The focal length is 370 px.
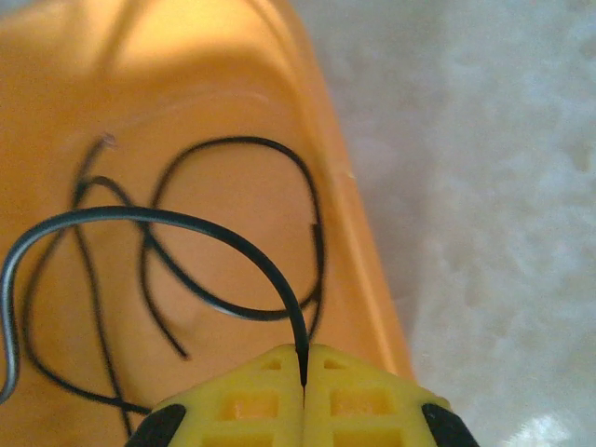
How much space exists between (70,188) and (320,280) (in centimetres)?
13.5

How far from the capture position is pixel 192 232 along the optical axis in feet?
0.58

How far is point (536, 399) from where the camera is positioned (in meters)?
0.15

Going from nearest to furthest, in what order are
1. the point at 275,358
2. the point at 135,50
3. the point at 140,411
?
the point at 275,358
the point at 135,50
the point at 140,411

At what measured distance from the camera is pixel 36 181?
0.18 metres

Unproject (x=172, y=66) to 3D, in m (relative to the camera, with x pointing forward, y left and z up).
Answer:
(0.162, 0.056, 0.072)

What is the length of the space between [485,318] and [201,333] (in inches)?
5.03

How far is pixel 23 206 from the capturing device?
17.1 cm

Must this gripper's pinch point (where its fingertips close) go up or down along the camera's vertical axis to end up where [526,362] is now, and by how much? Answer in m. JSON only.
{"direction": "down", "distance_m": 0.022}

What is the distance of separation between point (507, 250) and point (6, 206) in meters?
0.22

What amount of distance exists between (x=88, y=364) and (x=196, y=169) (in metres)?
0.11

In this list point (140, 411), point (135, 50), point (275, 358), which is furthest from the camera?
point (140, 411)

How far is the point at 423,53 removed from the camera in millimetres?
173

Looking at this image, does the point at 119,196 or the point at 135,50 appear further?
the point at 119,196

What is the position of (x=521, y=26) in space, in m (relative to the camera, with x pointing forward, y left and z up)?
(0.167, -0.103, 0.093)

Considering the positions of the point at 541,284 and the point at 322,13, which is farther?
the point at 322,13

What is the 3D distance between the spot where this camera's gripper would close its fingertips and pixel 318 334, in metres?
0.07

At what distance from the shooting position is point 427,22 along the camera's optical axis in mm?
174

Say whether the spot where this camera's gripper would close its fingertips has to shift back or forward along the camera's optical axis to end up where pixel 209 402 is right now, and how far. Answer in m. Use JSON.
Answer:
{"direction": "back", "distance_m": 0.029}

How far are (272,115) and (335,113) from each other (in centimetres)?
3.0

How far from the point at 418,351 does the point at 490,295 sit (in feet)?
0.13

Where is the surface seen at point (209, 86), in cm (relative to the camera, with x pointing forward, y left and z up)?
(17.5, 4.2, 6.8)

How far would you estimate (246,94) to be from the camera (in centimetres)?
17.5

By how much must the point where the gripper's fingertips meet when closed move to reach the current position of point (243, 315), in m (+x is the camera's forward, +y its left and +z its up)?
(0.073, 0.025, -0.004)

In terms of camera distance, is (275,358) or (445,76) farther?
(445,76)

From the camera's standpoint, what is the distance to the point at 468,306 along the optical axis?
159 mm

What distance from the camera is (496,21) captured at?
0.554 ft
